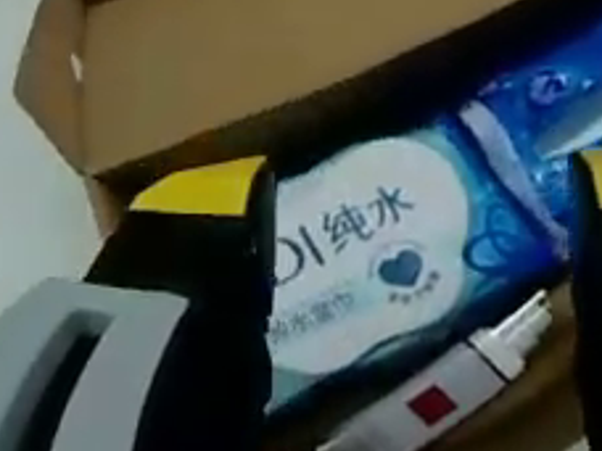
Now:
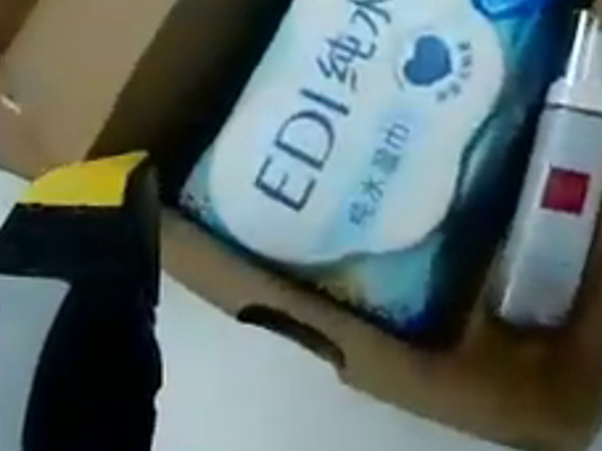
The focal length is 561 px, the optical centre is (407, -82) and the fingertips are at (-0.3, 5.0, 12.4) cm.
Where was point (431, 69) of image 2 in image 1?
[400, 275]
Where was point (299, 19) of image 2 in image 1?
[332, 176]
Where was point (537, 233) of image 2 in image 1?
[388, 418]
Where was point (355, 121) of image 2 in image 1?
[322, 272]
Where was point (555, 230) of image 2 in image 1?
[404, 424]
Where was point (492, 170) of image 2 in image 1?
[392, 361]
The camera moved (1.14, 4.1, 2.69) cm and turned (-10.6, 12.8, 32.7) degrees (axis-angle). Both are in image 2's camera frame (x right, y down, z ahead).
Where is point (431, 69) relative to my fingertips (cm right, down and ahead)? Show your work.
In image 1: (400, 275)
Lens distortion: too large to triangulate
Depth ≈ 16.0 cm
Right of the camera = (x - centre x) × depth / focal length = (431 - 407) × 16.0 / 561 = 0.7 cm
Down from the camera = (y - centre y) × depth / focal length = (69 - (-82)) × 16.0 / 561 = 4.3 cm
From the fingertips = (right, down, depth) - fingertips = (0.7, 4.3, 16.0) - (-0.3, 5.0, 12.4) = (1.0, -0.7, 3.6) cm
Between the fingers? no
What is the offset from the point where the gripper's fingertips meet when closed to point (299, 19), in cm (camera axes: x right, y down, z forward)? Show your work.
In image 1: (332, 176)
Lens distortion: too large to triangulate
Depth ≈ 17.3 cm
Right of the camera = (x - centre x) × depth / focal length = (299 - 407) × 17.3 / 561 = -3.3 cm
Down from the camera = (y - centre y) × depth / focal length = (19 - (-82)) × 17.3 / 561 = 3.1 cm
From the fingertips = (right, down, depth) - fingertips = (-3.3, 3.1, 17.3) - (-0.3, 5.0, 12.4) = (-3.0, -1.9, 4.9) cm
Between the fingers? no
